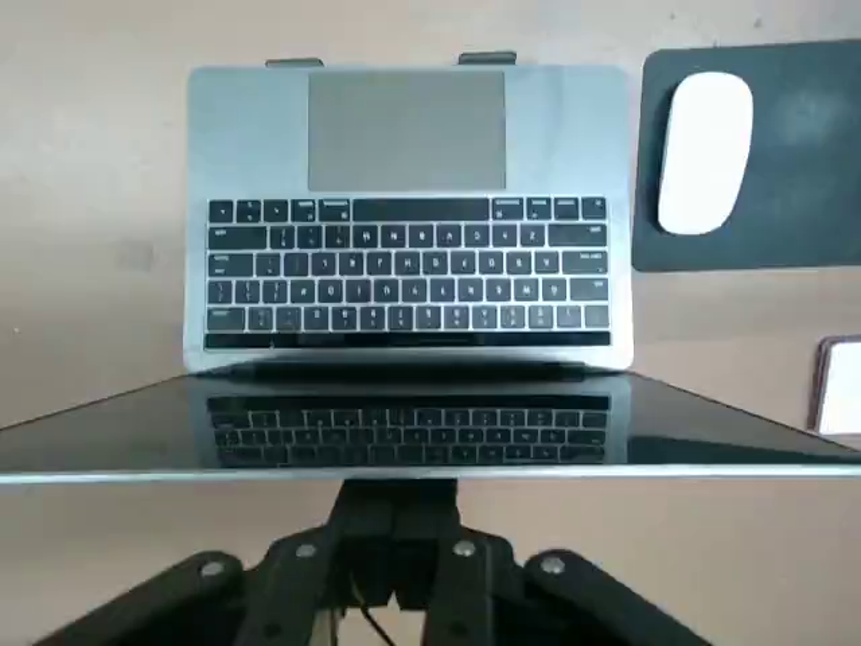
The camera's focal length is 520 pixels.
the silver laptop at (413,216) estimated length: 30.2 centimeters
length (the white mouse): 11.1 centimeters
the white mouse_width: 6.0 centimeters
